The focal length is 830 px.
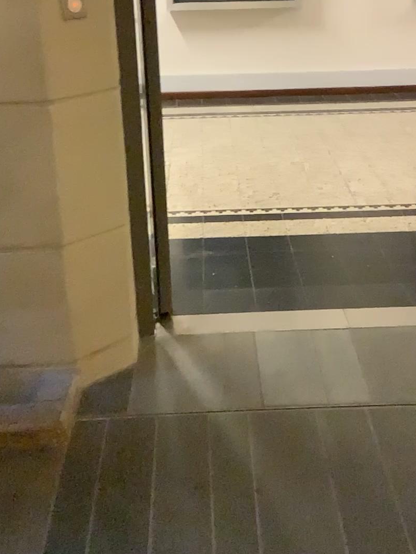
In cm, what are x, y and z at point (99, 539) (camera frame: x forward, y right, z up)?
(209, -26, -63)

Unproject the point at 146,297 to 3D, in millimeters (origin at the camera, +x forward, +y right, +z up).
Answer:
(3007, -218, -71)

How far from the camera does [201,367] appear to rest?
280 centimetres

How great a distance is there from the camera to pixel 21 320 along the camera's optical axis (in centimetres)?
262

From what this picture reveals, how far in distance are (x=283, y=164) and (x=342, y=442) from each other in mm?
2568

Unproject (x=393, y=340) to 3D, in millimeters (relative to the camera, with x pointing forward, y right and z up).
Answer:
(2932, 651, -222)

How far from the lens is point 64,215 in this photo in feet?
8.24

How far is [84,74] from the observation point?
2.38 m

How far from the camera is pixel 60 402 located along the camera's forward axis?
8.51 feet

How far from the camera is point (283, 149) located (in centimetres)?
489

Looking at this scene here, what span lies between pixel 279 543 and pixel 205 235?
2023mm

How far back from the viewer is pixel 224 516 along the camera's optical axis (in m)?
2.15

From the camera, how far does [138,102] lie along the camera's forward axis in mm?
2750

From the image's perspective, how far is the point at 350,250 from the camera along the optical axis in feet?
12.2
